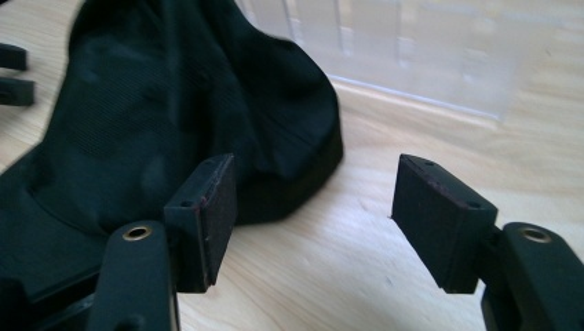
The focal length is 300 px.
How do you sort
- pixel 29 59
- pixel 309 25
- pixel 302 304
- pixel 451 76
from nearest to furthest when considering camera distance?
1. pixel 302 304
2. pixel 451 76
3. pixel 309 25
4. pixel 29 59

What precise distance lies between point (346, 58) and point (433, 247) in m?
0.16

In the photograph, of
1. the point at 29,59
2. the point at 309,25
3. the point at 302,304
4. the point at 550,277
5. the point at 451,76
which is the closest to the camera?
the point at 550,277

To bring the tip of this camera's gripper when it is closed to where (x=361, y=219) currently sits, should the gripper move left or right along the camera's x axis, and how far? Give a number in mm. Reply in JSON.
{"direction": "right", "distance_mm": 29}

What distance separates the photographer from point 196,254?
72 millimetres

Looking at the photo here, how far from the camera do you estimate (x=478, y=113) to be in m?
0.19

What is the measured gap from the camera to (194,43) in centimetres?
13.9

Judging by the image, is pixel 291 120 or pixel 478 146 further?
pixel 478 146

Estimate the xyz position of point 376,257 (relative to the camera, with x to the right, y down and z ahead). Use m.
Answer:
(0.043, 0.047, 0.152)

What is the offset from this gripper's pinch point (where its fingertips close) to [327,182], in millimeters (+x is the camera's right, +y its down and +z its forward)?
(12, 4, 67)

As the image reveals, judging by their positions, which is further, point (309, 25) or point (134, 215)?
point (309, 25)

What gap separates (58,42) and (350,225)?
38.1 cm

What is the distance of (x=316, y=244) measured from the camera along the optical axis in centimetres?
16.0

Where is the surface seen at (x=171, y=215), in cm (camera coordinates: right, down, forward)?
(-2.8, 1.2, 7.0)

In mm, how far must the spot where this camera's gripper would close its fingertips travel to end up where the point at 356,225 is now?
62

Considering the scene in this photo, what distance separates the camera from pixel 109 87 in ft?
0.52

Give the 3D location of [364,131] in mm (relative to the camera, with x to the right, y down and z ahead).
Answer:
(48, -22, 196)

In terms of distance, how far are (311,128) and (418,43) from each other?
8.2 cm

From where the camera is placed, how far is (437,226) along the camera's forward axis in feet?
0.26

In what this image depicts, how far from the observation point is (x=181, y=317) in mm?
150

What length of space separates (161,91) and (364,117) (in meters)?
0.13

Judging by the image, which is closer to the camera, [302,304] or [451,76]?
[302,304]

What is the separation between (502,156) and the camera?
0.562 ft

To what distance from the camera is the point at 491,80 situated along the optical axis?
0.17m

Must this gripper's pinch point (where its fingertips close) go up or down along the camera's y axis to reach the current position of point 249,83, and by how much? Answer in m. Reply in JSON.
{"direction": "up", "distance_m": 0.048}

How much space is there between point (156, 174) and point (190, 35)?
0.224 feet

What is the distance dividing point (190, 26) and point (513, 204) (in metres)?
0.18
